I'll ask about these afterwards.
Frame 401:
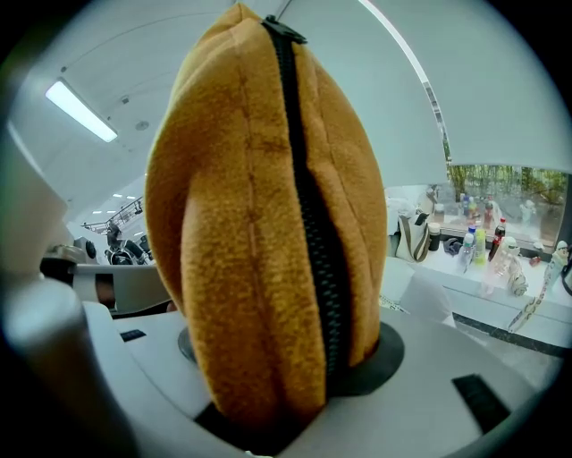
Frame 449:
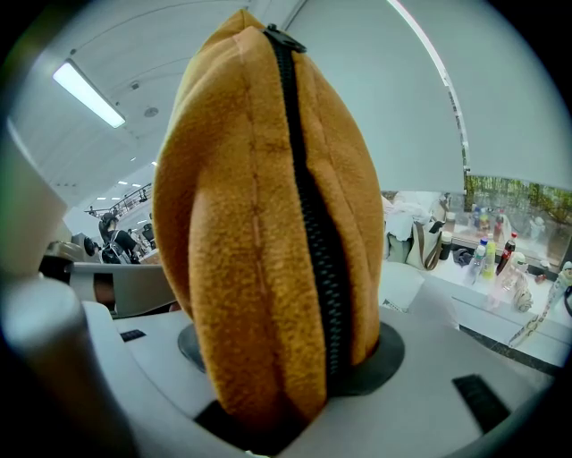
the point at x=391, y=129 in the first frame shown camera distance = 53.5 cm
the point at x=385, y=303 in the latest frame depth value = 49.0 cm
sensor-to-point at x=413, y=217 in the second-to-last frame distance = 54.4 cm
